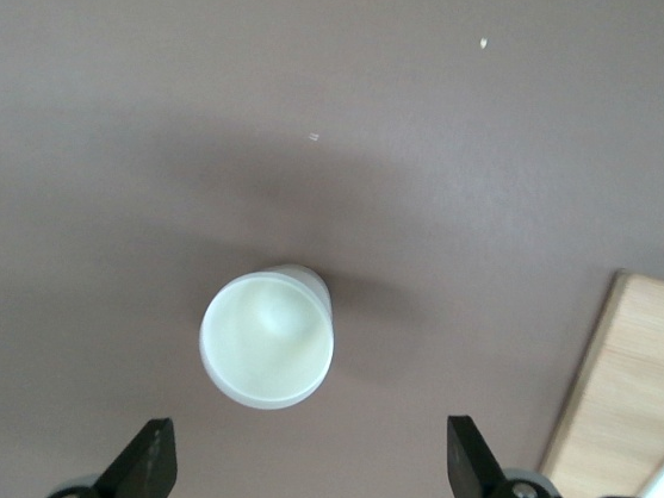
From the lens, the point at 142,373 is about 0.356 meters away.
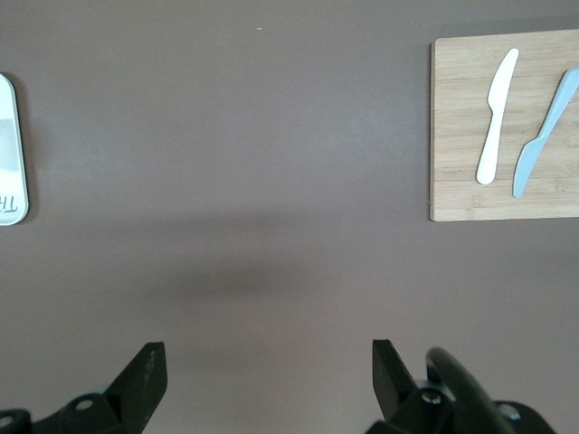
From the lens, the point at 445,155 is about 0.463 meters away.
